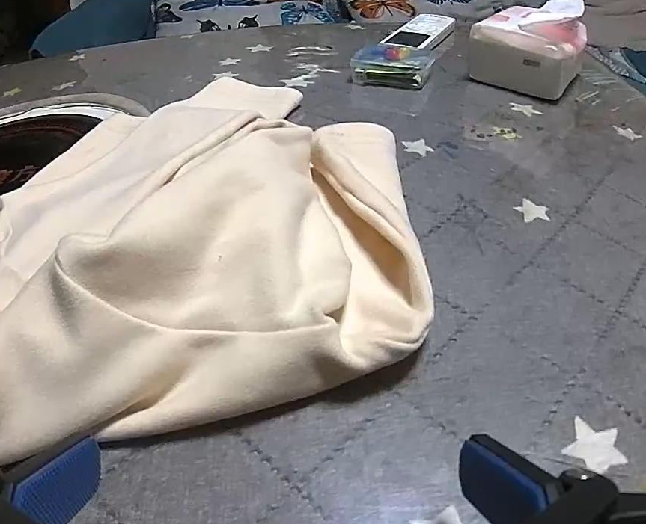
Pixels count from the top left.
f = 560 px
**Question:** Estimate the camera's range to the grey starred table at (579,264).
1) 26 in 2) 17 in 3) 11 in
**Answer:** 3)

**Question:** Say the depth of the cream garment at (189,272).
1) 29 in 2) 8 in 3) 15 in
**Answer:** 2)

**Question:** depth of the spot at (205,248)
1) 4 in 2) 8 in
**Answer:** 2)

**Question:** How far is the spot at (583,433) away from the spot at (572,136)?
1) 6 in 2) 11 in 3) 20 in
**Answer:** 2)

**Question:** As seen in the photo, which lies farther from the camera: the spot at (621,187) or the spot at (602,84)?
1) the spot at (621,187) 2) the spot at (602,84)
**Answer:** 2)

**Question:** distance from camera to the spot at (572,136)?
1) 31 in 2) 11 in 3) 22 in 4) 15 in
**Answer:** 4)

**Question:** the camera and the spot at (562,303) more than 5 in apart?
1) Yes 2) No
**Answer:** 1)

